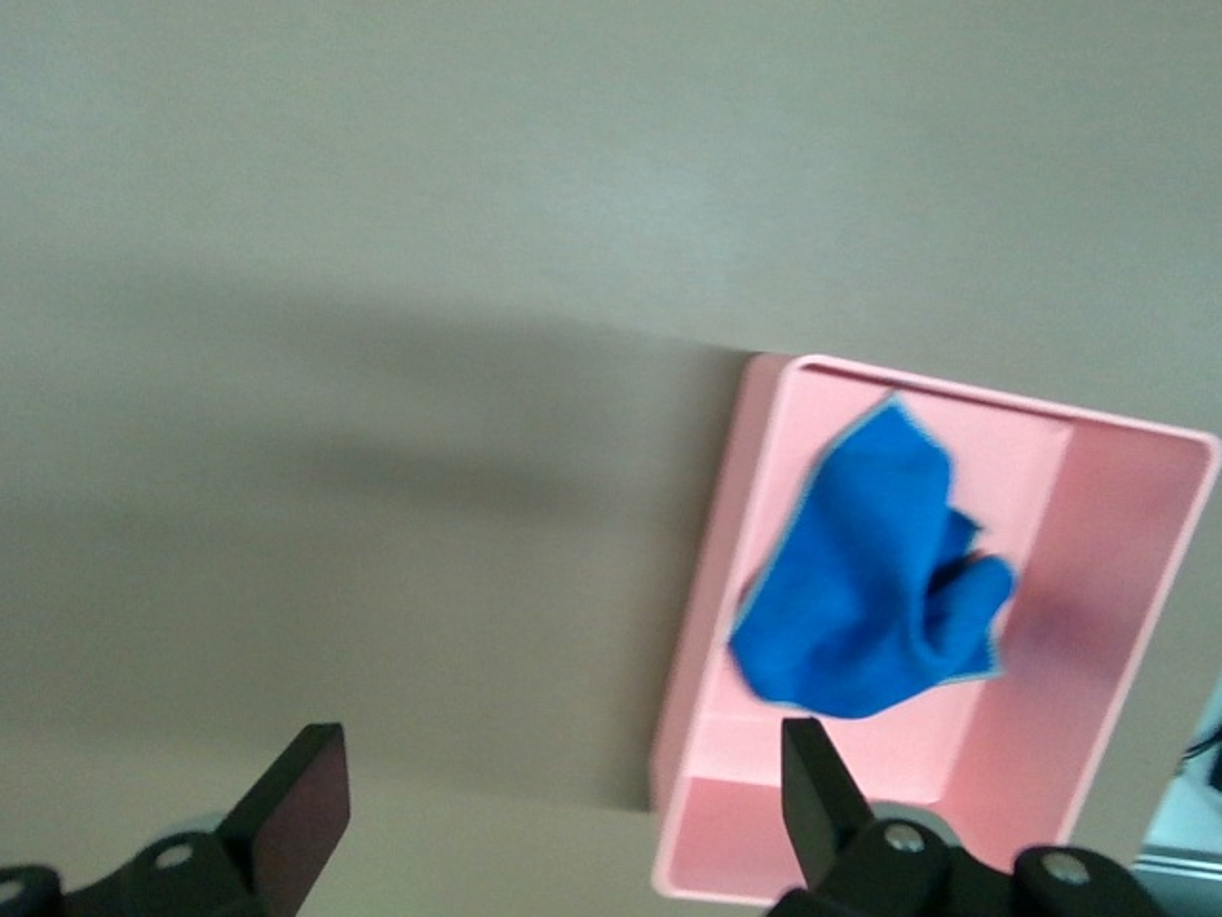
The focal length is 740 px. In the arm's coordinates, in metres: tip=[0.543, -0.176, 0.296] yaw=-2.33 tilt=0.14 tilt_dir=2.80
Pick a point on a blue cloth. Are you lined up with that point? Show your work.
Blue cloth: pixel (860, 575)
Spot straight below the gripper: (563, 438)
Gap right in the image ~ 0.180 m
Gap up in the image ~ -0.083 m
Image right, in the arm's axes = (cos(yaw), sin(yaw)) = (cos(-2.33), sin(-2.33)) = (-0.688, -0.725)
Image up, in the arm's axes = (-sin(yaw), cos(yaw)) = (0.725, -0.688)
Move = gap right * image right + gap up * image up = 0.180 * (-0.688, -0.725) + (-0.083) * (0.725, -0.688) = (-0.184, -0.073) m
New position = tip + move = (0.543, -0.176) + (-0.184, -0.073) = (0.359, -0.249) m
Distance to move = sqrt((-0.184)**2 + (-0.073)**2) = 0.198 m
Lined up (within 0.02 m)? 0.198 >= 0.02, so no
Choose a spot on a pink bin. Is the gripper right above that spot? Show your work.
Pink bin: pixel (1108, 633)
Spot straight below the gripper: (563, 438)
Gap right in the image ~ 0.318 m
Gap up in the image ~ -0.109 m
Image right, in the arm's axes = (cos(yaw), sin(yaw)) = (cos(-2.33), sin(-2.33)) = (-0.688, -0.725)
Image up, in the arm's axes = (-sin(yaw), cos(yaw)) = (0.725, -0.688)
Move = gap right * image right + gap up * image up = 0.318 * (-0.688, -0.725) + (-0.109) * (0.725, -0.688) = (-0.298, -0.156) m
New position = tip + move = (0.543, -0.176) + (-0.298, -0.156) = (0.245, -0.332) m
Distance to move = sqrt((-0.298)**2 + (-0.156)**2) = 0.336 m
Lined up (within 0.02 m)? 0.336 >= 0.02, so no
